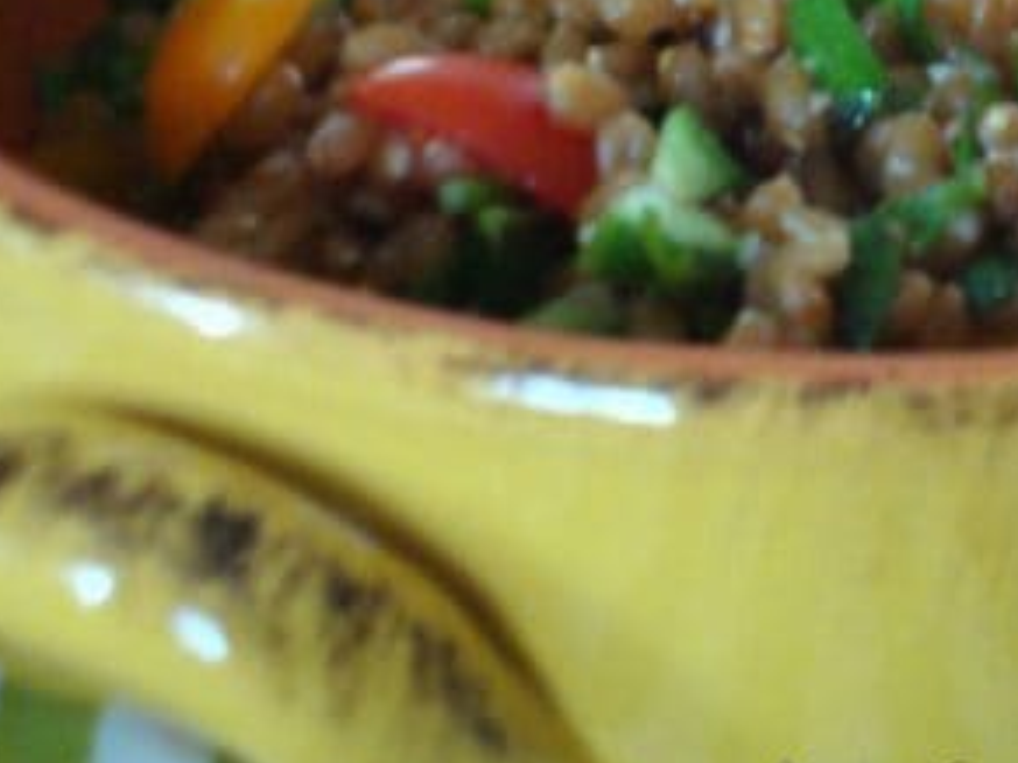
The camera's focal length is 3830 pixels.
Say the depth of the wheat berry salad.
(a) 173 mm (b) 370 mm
b
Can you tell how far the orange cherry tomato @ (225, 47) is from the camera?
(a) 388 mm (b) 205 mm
a
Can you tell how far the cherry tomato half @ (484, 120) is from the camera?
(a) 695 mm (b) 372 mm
b
